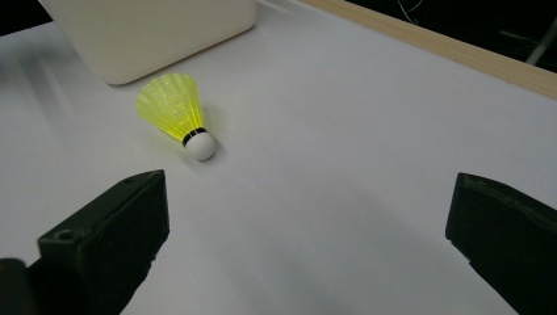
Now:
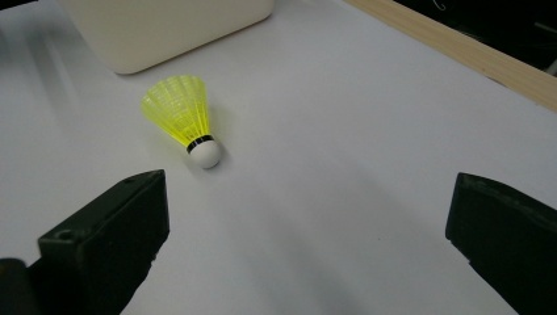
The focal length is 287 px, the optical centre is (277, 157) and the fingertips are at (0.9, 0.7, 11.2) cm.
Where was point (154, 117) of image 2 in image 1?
[149, 114]
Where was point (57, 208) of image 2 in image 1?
[56, 208]
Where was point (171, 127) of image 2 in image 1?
[166, 123]
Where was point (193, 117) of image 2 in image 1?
[187, 111]
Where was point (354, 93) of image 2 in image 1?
[339, 88]
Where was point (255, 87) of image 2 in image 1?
[244, 87]
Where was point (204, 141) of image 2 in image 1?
[198, 133]
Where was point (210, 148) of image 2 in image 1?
[205, 140]
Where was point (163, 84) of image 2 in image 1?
[157, 82]
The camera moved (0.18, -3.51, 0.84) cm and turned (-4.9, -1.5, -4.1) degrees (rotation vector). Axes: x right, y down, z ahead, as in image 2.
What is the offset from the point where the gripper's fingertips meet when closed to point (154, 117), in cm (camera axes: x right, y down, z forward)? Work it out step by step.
Match in image 1: (149, 114)
Lens distortion: small
Corrected for the turn = (149, 114) rotated by (4.9, 1.5, 4.1) degrees = (160, 80)
Parallax in y = 80 - 117 = -37 px
Pixels from centre = 80 - 157 = -77 px
Depth = (focal length * move down - pixels from centre * move ahead) / parallax = (287 * (-3.51) - (-77) * 0.84) / (-37) = (-1007.37 - (-64.68)) / (-37) = -942.69 / (-37) = 25.5 cm
Right of the camera ≈ -11.1 cm
Down from the camera ≈ -3.6 cm
From the fingertips = (right, down, depth) - fingertips = (-11.1, -3.6, 25.5) - (0.9, 0.7, 11.2) = (-12.0, -4.3, 14.3) cm
Between the fingers? no
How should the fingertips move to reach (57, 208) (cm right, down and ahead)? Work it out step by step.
Match in image 1: (56, 208)
Lens distortion: small
Corrected for the turn = (56, 208) rotated by (4.9, 1.5, 4.1) degrees = (68, 167)
Parallax in y = 167 - 208 = -41 px
Pixels from centre = 167 - 157 = 10 px
Depth = (focal length * move down - pixels from centre * move ahead) / parallax = (287 * (-3.51) - 10 * 0.84) / (-41) = (-1007.37 - 8.4) / (-41) = -1015.77 / (-41) = 24.8 cm
Right of the camera ≈ -19.3 cm
Down from the camera ≈ 4.5 cm
From the fingertips = (right, down, depth) - fingertips = (-19.3, 4.5, 24.8) - (0.9, 0.7, 11.2) = (-20.2, 3.8, 13.6) cm
Between the fingers? no
